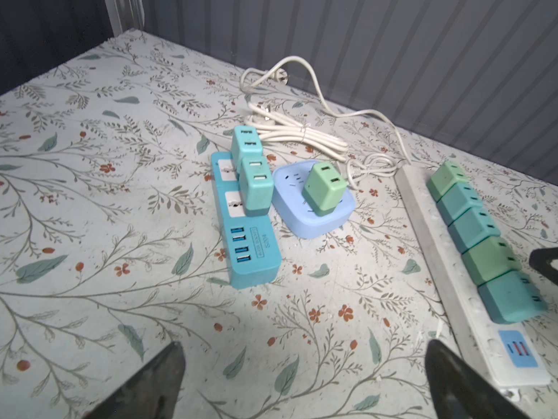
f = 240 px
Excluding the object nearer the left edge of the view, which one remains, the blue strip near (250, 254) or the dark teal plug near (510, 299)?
The dark teal plug.
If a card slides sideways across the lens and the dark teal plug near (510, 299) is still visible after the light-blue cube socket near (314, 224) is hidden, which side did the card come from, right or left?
Left.
